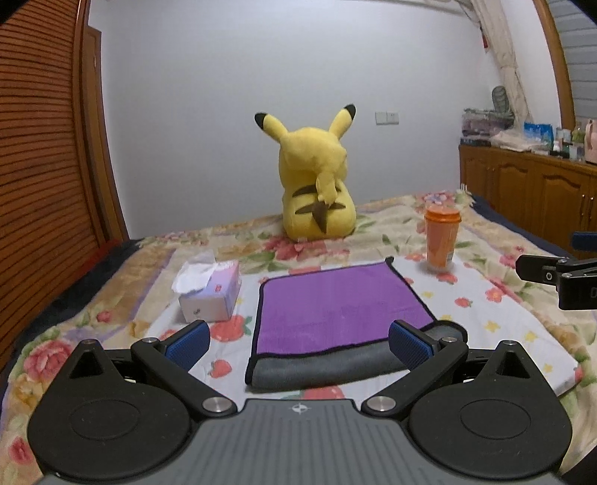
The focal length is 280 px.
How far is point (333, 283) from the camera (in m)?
0.572
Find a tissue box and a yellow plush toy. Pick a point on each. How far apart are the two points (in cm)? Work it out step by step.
Tissue box: at (212, 303), depth ~ 47.5 cm
Yellow plush toy: at (318, 204), depth ~ 80.0 cm
Gap across the image ~ 31.5 cm
Depth gap = 80.0 - 47.5 = 32.5 cm
Total distance = sqrt(gap across the image**2 + depth gap**2) = sqrt(31.5**2 + 32.5**2) = 45.3 cm
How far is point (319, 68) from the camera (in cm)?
153.0
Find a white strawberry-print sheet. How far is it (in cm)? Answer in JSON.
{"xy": [461, 295], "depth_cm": 46.9}
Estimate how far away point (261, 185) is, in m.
1.812
